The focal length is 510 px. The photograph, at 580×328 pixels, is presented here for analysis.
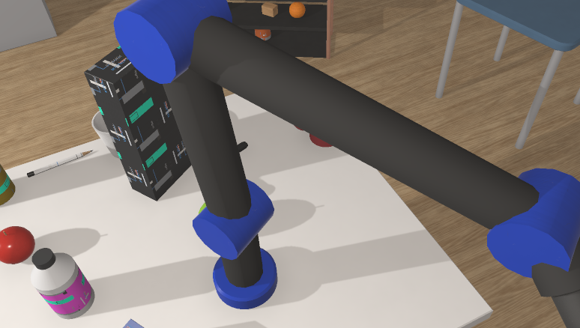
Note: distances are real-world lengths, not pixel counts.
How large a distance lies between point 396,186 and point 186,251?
104.8 cm

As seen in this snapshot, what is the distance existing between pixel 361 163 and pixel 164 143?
391 mm

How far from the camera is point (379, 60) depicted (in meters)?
2.286

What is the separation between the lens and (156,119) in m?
0.897

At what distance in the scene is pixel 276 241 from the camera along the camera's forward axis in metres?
0.918

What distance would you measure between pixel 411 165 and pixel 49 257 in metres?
0.552

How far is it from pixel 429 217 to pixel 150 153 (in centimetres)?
107.4

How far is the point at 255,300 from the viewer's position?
0.814 meters

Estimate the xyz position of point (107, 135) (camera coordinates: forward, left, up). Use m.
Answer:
(1.006, 0.361, 0.056)

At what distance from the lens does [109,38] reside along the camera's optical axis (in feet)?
8.158

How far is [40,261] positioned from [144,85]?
12.39 inches

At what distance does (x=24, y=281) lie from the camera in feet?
2.889

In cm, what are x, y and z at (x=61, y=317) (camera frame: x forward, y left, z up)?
(83.2, 37.4, -25.2)

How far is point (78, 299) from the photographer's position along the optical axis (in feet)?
2.651

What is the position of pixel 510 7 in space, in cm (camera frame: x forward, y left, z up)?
(169.8, -73.2, 52.0)

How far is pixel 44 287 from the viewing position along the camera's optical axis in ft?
2.490

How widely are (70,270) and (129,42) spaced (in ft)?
1.416

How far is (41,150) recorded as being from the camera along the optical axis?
77.90 inches
